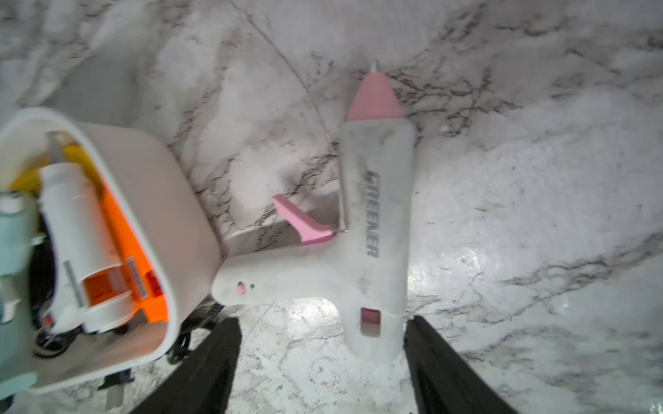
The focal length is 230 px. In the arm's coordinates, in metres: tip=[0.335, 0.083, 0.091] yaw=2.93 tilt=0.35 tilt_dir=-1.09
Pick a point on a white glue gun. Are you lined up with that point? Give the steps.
White glue gun: at (348, 268)
Where the gripper would land: (342, 278)
Error right in the image: about 0.005 m
Error up in the image: about 0.007 m
Image right, in the arm's axes = (cos(yaw), sin(yaw)) = (cos(2.93), sin(2.93)) = (-0.978, 0.210)
Image up, in the arm's axes = (-sin(yaw), cos(yaw)) = (-0.210, -0.978)
Move = error right * image right + error up * image up = 0.005 * (-0.978, 0.210) + 0.007 * (-0.210, -0.978) = (-0.006, -0.006) m
New position = tip + move = (0.335, 0.083) + (-0.006, -0.006) = (0.329, 0.077) m
Distance to move = sqrt((-0.006)^2 + (-0.006)^2) = 0.008 m
Lined up (within 0.02 m)? 0.008 < 0.02, so yes
